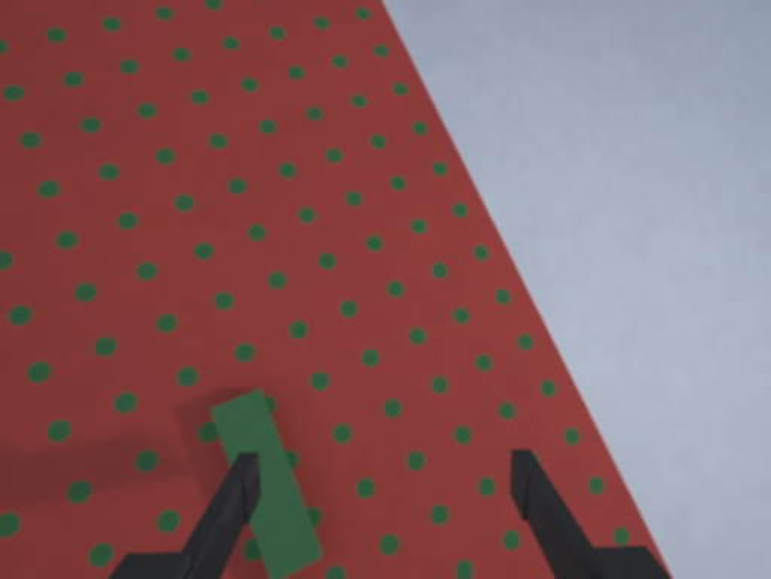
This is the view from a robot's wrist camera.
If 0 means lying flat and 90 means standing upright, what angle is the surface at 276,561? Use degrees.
0°
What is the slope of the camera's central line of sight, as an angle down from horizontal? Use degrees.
73°
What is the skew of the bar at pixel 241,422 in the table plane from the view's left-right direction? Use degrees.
67°
